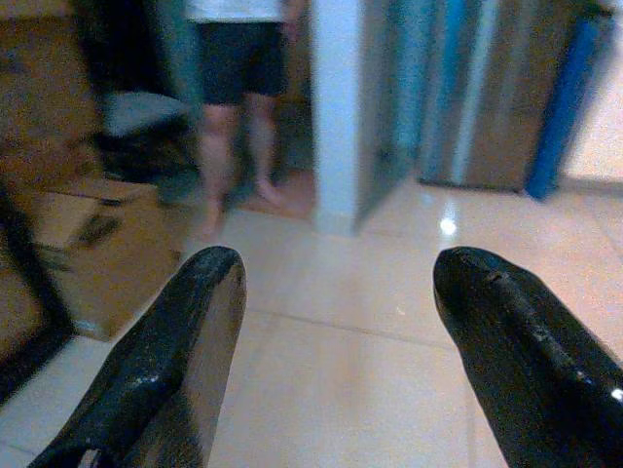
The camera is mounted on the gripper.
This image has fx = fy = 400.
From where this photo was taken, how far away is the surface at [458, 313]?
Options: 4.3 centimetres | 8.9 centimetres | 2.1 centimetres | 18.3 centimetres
8.9 centimetres
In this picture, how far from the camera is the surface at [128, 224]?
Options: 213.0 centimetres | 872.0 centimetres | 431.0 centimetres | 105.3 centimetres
105.3 centimetres
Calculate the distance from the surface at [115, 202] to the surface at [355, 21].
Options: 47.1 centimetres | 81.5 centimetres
81.5 centimetres
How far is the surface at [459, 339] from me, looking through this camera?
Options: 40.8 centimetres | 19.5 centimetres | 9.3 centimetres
9.3 centimetres
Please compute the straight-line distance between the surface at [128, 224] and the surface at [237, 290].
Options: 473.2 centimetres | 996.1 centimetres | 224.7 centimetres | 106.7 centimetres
106.7 centimetres
